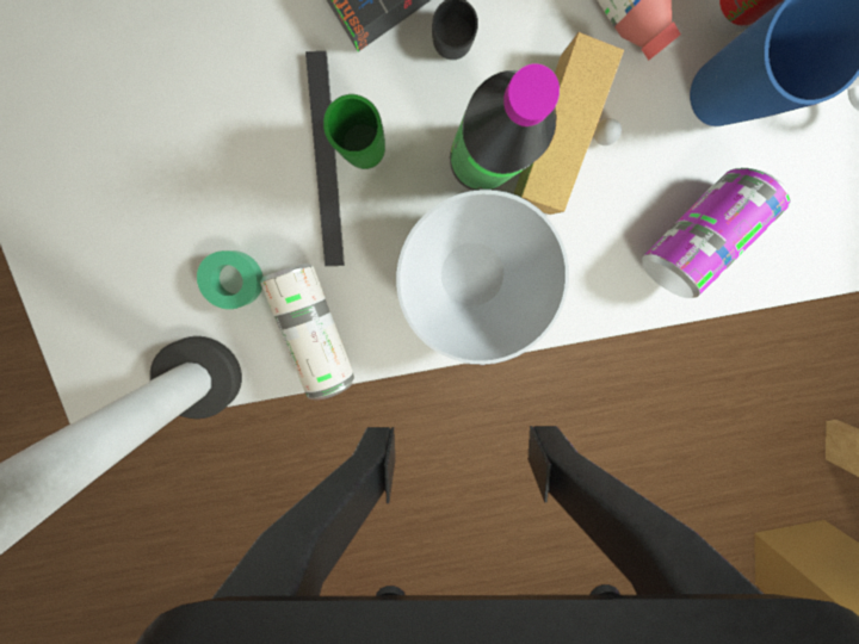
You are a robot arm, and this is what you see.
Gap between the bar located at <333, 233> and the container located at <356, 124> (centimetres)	0.7
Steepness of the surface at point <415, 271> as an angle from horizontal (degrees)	55
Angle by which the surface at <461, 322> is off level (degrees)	46
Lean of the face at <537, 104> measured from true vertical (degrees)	90
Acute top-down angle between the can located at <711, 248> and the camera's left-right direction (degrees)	48
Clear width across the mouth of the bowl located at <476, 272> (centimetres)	15.1
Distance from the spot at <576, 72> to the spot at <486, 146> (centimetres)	16.0
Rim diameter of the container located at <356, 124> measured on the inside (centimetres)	4.1
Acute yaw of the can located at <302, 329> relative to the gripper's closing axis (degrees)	73
